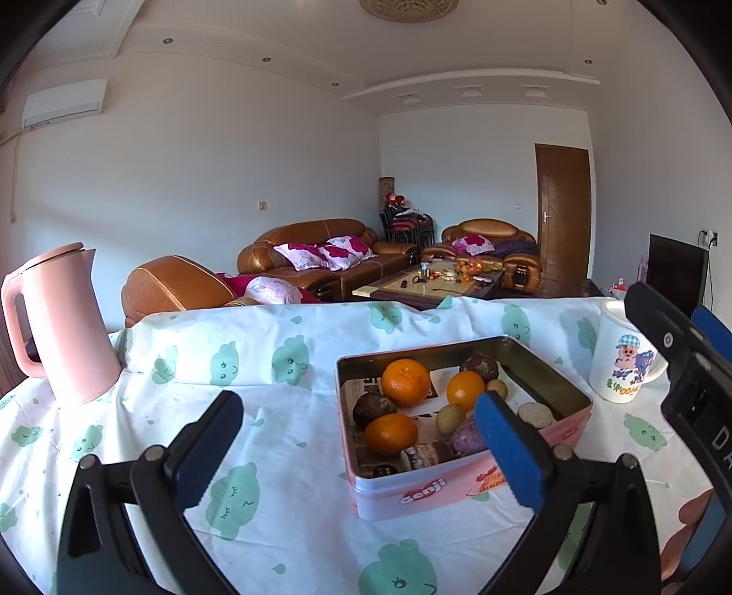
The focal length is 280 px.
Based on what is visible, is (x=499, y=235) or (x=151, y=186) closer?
(x=151, y=186)

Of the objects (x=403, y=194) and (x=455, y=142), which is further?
(x=403, y=194)

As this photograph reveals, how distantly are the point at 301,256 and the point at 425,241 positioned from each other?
2.356 metres

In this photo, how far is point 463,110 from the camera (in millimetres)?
3315

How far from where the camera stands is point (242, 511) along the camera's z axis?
0.489 ft

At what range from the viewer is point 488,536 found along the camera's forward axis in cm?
12.1

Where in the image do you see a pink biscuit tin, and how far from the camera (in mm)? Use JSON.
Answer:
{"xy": [458, 492], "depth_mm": 150}

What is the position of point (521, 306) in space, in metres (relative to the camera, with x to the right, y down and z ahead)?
(0.217, -0.008, 0.326)

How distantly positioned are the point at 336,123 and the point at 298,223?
1.802 metres

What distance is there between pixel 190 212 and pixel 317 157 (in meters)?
1.862

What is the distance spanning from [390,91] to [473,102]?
1313 mm

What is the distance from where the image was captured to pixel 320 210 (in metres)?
3.378

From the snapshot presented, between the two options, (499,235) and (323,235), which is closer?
(323,235)

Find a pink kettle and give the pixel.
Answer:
(64,330)

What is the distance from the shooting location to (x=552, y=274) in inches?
137.56

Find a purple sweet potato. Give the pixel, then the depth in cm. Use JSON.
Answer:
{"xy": [467, 437], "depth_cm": 16.8}

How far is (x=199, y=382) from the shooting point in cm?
30.4

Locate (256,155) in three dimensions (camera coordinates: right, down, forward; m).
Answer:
(-1.066, -1.653, 2.472)

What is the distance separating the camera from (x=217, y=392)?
0.936ft

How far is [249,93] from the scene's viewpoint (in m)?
2.157
